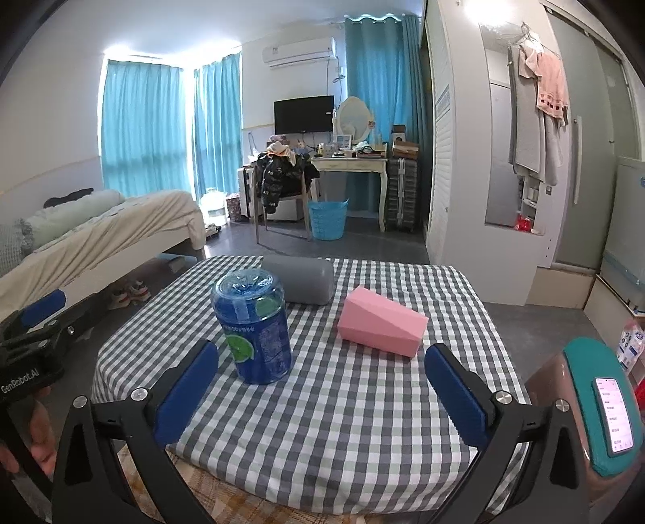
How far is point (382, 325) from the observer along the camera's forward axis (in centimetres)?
26.2

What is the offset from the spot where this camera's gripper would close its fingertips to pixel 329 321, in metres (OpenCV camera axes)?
(0.008, 0.034, 0.213)

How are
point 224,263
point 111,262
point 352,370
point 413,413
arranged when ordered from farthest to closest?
point 111,262, point 224,263, point 352,370, point 413,413

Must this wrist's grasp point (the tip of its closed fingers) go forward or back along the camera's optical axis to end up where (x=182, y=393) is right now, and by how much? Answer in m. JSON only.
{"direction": "back", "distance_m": 0.060}

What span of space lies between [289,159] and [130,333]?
1688 mm

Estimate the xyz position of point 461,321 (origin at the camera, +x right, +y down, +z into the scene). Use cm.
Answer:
(20.6, 7.5, 32.2)

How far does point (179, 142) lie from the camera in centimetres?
282.3

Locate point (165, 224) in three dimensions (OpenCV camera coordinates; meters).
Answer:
(-1.029, -0.304, 1.374)

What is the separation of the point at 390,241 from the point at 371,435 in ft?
6.845

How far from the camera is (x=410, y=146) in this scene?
2.002 m

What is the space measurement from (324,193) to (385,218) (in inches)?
32.77

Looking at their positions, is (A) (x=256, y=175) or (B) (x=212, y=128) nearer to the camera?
(A) (x=256, y=175)

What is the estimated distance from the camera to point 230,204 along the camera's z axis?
2857 mm

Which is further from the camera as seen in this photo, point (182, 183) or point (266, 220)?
point (182, 183)

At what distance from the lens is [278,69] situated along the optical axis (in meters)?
2.269

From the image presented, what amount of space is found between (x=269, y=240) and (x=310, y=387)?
6.780ft

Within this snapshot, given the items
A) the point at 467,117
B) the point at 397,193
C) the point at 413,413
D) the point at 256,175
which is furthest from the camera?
the point at 397,193

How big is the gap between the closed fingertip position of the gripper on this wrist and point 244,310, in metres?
0.099

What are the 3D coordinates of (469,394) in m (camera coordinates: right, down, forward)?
(0.050, 0.042, 0.066)

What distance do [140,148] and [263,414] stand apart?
3485mm

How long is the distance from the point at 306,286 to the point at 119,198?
222.7 centimetres

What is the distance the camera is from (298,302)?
0.369m

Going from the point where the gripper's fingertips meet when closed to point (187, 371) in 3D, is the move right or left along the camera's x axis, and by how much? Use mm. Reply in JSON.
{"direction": "left", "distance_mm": 51}

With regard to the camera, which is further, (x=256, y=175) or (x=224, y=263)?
(x=256, y=175)

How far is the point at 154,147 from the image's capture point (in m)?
2.448

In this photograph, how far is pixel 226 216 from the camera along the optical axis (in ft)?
9.487

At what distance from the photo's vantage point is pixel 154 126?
91.40 inches
